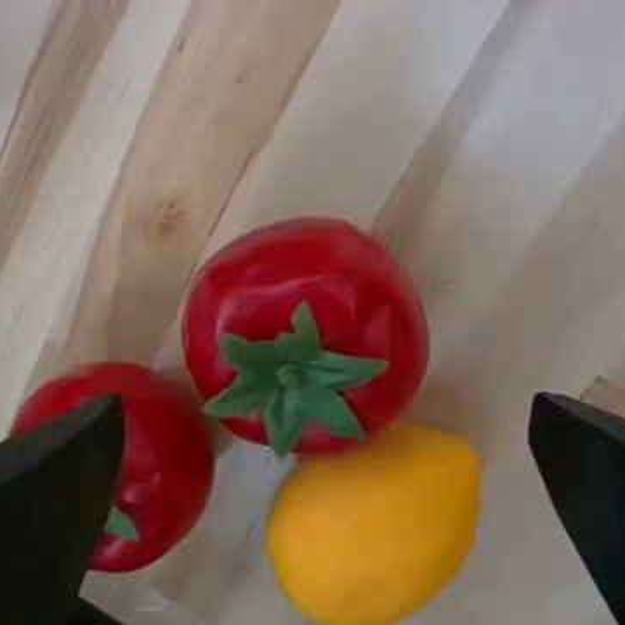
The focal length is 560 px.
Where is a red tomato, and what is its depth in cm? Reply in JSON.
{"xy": [302, 323], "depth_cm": 13.5}
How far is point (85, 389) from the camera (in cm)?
18.1
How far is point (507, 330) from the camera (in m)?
0.19
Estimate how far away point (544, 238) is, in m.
0.18
